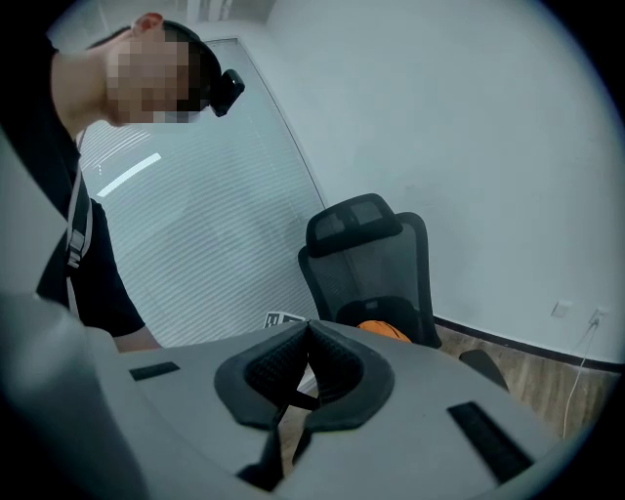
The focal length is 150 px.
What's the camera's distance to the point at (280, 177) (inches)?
25.4
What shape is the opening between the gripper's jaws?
Narrow and pointed at the top
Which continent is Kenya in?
Kenya is in Africa.
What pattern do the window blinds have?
Thin parallel stripes
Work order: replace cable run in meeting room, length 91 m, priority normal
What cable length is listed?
91 m
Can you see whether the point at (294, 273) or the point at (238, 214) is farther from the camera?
point at (294, 273)
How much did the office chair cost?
Can't tell from the photo
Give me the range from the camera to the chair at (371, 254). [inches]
21.5
